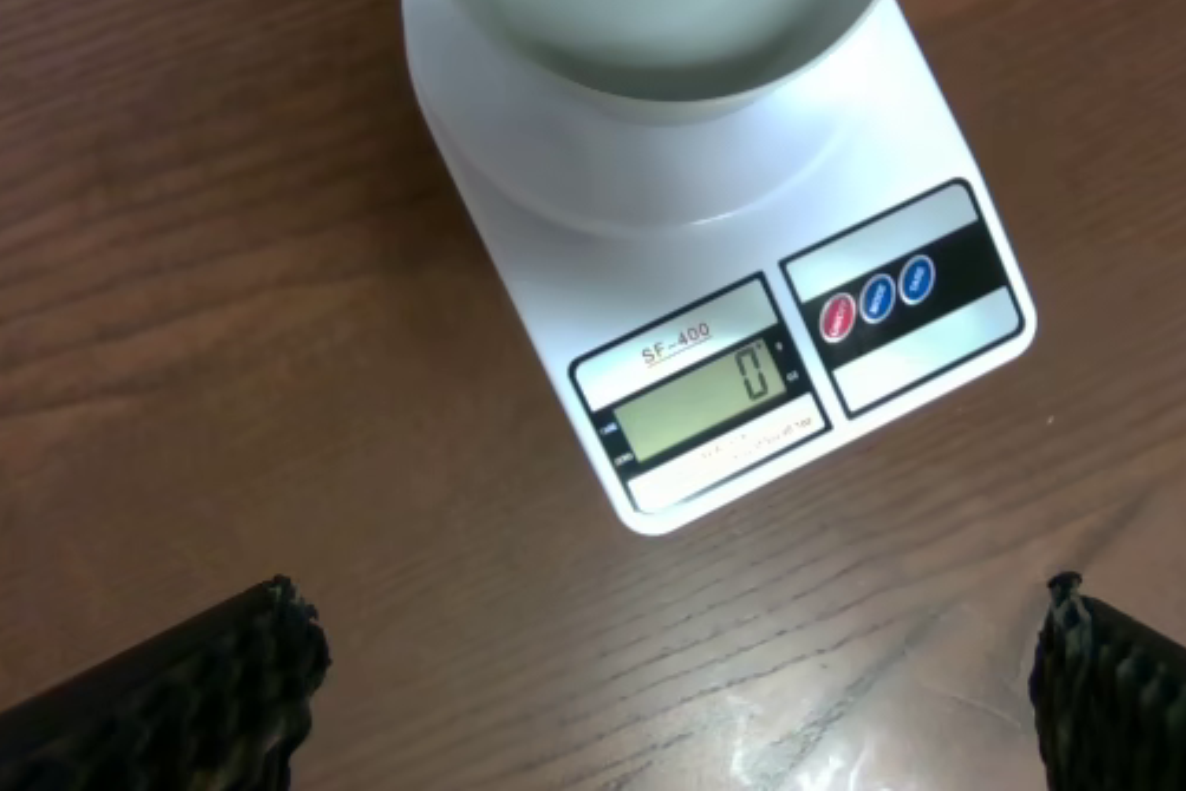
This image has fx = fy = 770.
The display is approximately 18 millimeters in width.
